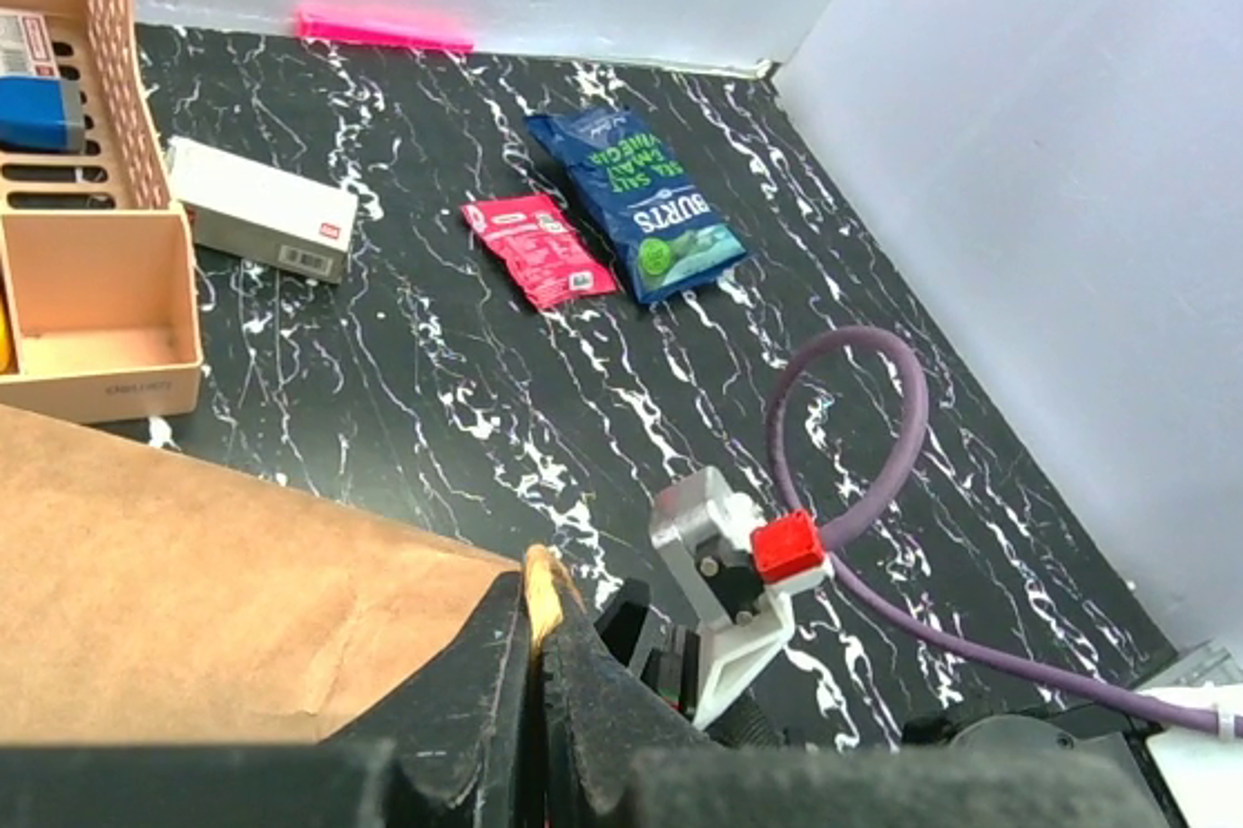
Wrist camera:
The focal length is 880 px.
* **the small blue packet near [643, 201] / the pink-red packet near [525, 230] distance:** 10.7 cm
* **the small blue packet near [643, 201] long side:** 17.4 cm
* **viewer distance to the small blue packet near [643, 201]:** 70.3 cm
